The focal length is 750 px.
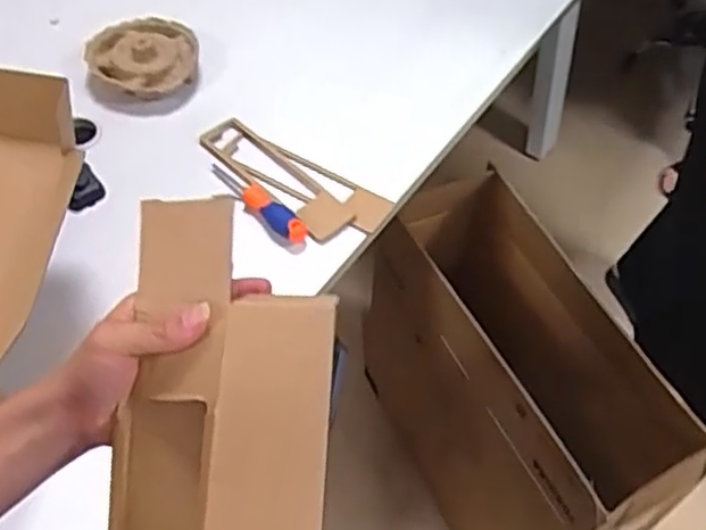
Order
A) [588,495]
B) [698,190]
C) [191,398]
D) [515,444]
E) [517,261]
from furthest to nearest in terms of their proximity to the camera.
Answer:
[698,190] > [517,261] > [515,444] > [588,495] > [191,398]

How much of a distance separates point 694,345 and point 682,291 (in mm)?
120

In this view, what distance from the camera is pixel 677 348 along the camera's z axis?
1.646m

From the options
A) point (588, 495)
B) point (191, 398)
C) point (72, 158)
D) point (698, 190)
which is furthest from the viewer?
point (698, 190)

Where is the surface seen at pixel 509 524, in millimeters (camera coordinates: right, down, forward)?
(239, 396, 1124)

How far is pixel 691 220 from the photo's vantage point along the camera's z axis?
146.9 cm

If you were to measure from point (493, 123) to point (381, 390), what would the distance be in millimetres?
935

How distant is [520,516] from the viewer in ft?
3.542

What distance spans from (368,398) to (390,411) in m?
0.144

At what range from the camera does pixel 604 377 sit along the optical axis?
1129 millimetres

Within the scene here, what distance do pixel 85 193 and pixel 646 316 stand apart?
128.6cm

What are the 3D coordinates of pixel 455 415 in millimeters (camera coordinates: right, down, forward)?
(161, 237, 1164)

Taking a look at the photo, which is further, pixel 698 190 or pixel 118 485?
pixel 698 190

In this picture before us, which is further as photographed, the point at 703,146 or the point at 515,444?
the point at 703,146

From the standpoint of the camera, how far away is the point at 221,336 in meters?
0.462

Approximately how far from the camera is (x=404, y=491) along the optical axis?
150.0cm

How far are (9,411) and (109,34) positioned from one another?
2.502ft

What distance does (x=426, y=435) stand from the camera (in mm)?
1293

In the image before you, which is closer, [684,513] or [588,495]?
[588,495]

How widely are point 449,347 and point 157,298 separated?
703mm

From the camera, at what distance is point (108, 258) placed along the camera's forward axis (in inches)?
42.47

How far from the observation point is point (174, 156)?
102.3 cm

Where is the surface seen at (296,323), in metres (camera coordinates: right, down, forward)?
(-0.034, 0.035, 0.449)
